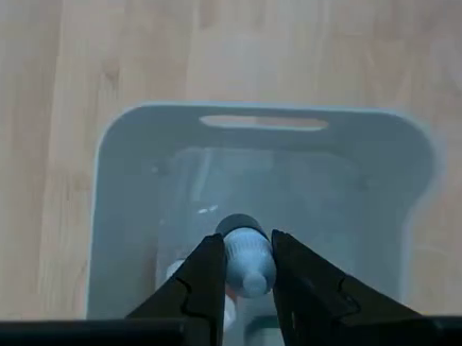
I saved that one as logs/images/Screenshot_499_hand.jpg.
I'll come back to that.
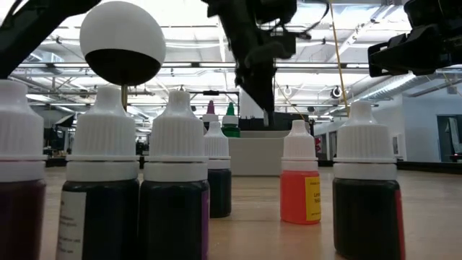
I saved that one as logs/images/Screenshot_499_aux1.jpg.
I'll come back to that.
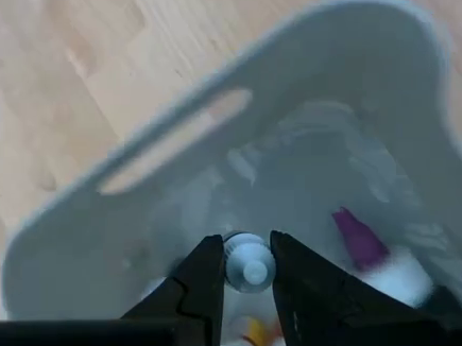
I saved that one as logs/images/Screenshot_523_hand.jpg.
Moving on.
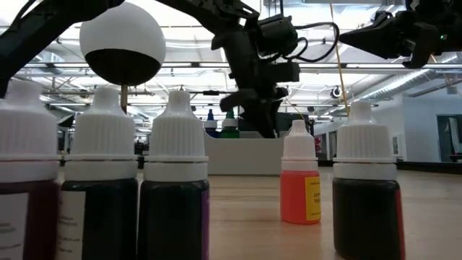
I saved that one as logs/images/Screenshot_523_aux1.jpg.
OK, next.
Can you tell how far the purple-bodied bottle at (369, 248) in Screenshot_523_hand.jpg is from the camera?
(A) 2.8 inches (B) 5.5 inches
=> (B)
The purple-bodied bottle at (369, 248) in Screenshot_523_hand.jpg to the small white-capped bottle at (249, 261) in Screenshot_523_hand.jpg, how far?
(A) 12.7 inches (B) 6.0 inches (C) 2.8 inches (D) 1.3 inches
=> (C)
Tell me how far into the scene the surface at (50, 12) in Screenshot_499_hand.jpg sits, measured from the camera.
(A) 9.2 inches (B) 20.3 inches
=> (A)
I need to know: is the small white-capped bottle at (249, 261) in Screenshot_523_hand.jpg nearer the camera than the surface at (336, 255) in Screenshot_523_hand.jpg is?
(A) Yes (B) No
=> (A)
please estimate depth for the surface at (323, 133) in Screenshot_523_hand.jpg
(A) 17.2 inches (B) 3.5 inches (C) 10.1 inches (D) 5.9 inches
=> (D)
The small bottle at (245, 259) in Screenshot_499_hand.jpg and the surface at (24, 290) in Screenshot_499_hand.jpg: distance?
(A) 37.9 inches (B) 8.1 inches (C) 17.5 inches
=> (B)
